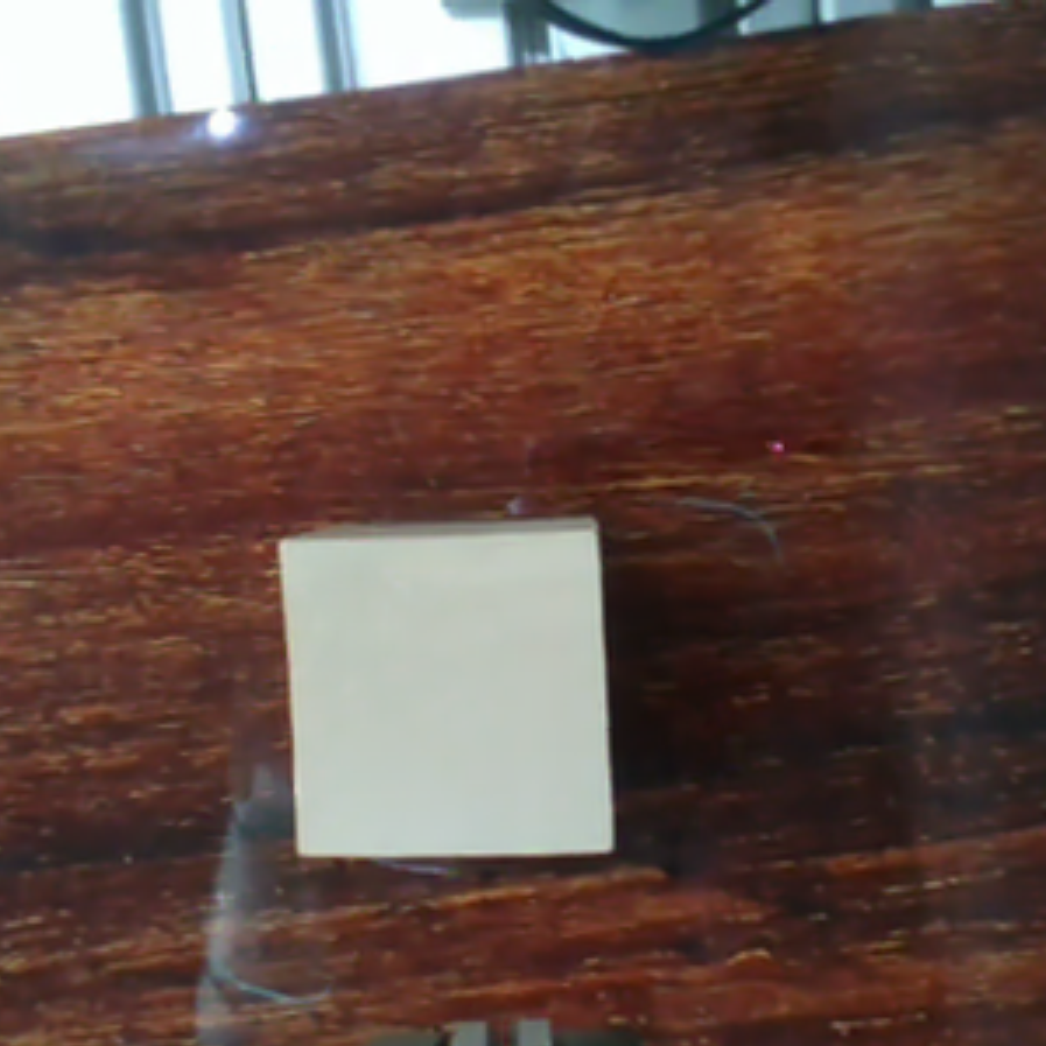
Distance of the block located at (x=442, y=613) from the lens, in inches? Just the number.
11.2
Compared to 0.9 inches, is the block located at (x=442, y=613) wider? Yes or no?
Yes
